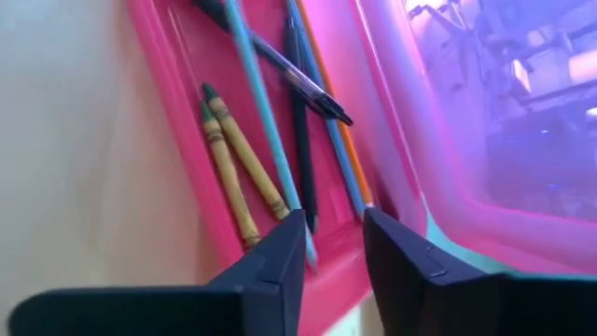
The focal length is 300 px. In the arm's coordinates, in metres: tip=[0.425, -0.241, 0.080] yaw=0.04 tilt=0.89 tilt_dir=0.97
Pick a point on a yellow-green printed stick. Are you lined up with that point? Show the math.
Yellow-green printed stick: pixel (249, 233)
Where the gripper would land if it went straight down: (250, 236)
Error right in the image ≈ 0.000 m
Error up in the image ≈ 0.001 m
Image right, in the arm's axes = (cos(yaw), sin(yaw)) = (cos(0.04), sin(0.04)) = (0.999, 0.040)
Image up, in the arm's axes = (-sin(yaw), cos(yaw)) = (-0.040, 0.999)
Move = error right × image right + error up × image up = 0.000 × (0.999, 0.040) + 0.001 × (-0.040, 0.999) = (0.000, 0.001) m
New position = tip + move = (0.425, -0.241) + (0.000, 0.001) = (0.425, -0.240) m
Distance to move = √(0.000² + 0.001²) = 0.001 m
Lined up (within 0.02 m)? 0.001 < 0.02, so yes
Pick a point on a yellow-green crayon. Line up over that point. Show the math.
Yellow-green crayon: pixel (235, 135)
Where the gripper would land if it went straight down: (250, 236)
Error right in the image ≈ -0.012 m
Error up in the image ≈ 0.055 m
Image right, in the arm's axes = (cos(yaw), sin(yaw)) = (cos(0.04), sin(0.04)) = (0.999, 0.040)
Image up, in the arm's axes = (-sin(yaw), cos(yaw)) = (-0.040, 0.999)
Move = error right × image right + error up × image up = -0.012 × (0.999, 0.040) + 0.055 × (-0.040, 0.999) = (-0.014, 0.054) m
New position = tip + move = (0.425, -0.241) + (-0.014, 0.054) = (0.411, -0.187) m
Distance to move = √((-0.014)² + 0.054²) = 0.056 m
Lined up before the move (within 0.02 m)? 0.056 ≥ 0.02, so no
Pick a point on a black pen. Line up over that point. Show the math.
Black pen: pixel (293, 47)
Where the gripper would land if it went straight down: (250, 236)
Error right in the image ≈ 0.021 m
Error up in the image ≈ 0.127 m
Image right, in the arm's axes = (cos(yaw), sin(yaw)) = (cos(0.04), sin(0.04)) = (0.999, 0.040)
Image up, in the arm's axes = (-sin(yaw), cos(yaw)) = (-0.040, 0.999)
Move = error right × image right + error up × image up = 0.021 × (0.999, 0.040) + 0.127 × (-0.040, 0.999) = (0.016, 0.128) m
New position = tip + move = (0.425, -0.241) + (0.016, 0.128) = (0.441, -0.113) m
Distance to move = √(0.016² + 0.128²) = 0.129 m
Lined up before the move (within 0.02 m)? 0.129 ≥ 0.02, so no
